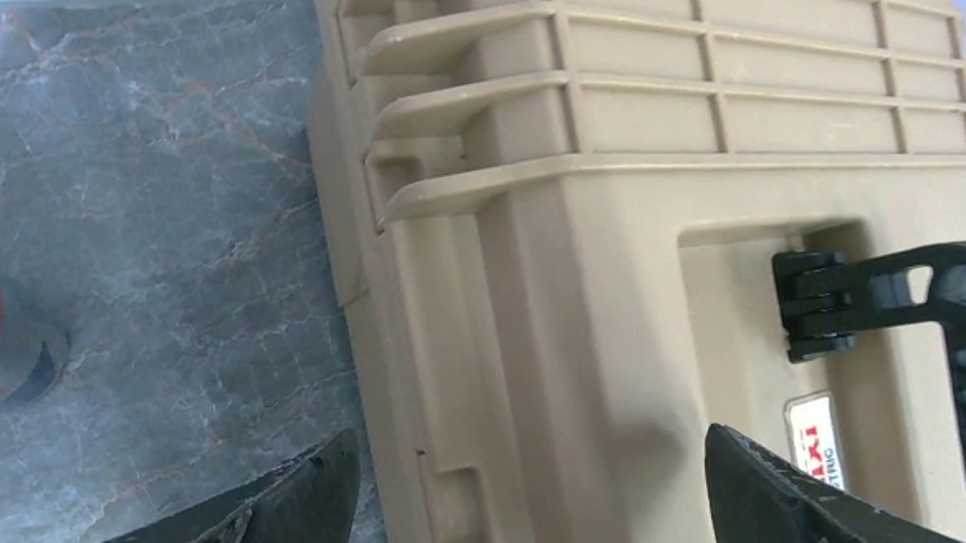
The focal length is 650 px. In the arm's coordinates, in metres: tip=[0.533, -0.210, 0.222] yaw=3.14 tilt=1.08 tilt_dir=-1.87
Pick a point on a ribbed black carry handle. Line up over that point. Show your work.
Ribbed black carry handle: at (832, 298)
Where the gripper would land: (528, 445)
Error right in the picture ≈ 0.098 m
Error up in the picture ≈ 0.043 m
Picture right, in the arm's axes = (cos(yaw), sin(yaw)) = (cos(3.14), sin(3.14)) = (-1.000, 0.002)
Picture up, in the arm's axes = (-sin(yaw), cos(yaw)) = (-0.002, -1.000)
Move = error right · picture right + error up · picture up = 0.098 · (-1.000, 0.002) + 0.043 · (-0.002, -1.000) = (-0.098, -0.043) m
Target = tip + move = (0.533, -0.210) + (-0.098, -0.043) = (0.435, -0.253) m
Length of the move = √((-0.098)² + (-0.043)²) = 0.107 m
Lined up already (within 0.02 m)? 0.107 ≥ 0.02, so no
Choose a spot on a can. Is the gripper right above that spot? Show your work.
Can: at (35, 348)
Where the gripper would land: (528, 445)
Error right in the picture ≈ -0.115 m
Error up in the picture ≈ 0.032 m
Picture right, in the arm's axes = (cos(yaw), sin(yaw)) = (cos(3.14), sin(3.14)) = (-1.000, 0.002)
Picture up, in the arm's axes = (-sin(yaw), cos(yaw)) = (-0.002, -1.000)
Move = error right · picture right + error up · picture up = -0.115 · (-1.000, 0.002) + 0.032 · (-0.002, -1.000) = (0.115, -0.032) m
Target = tip + move = (0.533, -0.210) + (0.115, -0.032) = (0.648, -0.242) m
Length of the move = √(0.115² + (-0.032)²) = 0.119 m
Lined up (within 0.02 m)? 0.119 ≥ 0.02, so no
